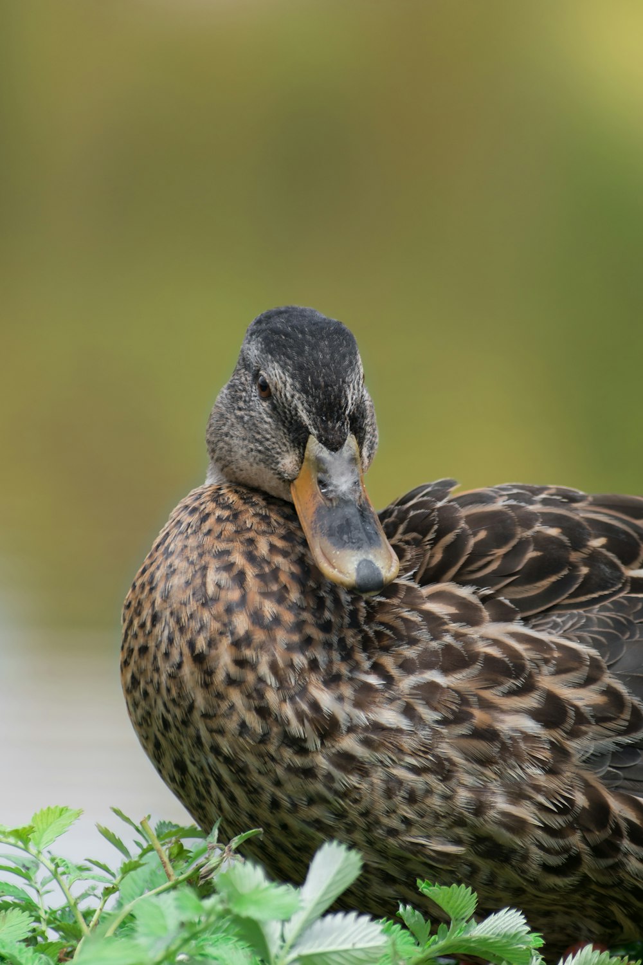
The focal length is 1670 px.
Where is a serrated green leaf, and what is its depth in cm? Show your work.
Location: (324, 884)
Endpoints: (287, 941), (347, 847)
Size in pixels = √((347 − 287)² + (941 − 847)²) = 112 px
Real size ≈ 3.0 cm
Distance from the camera = focal length × real size ÷ size in pixels = 1670 × 3.0 ÷ 112 = 44.7 cm
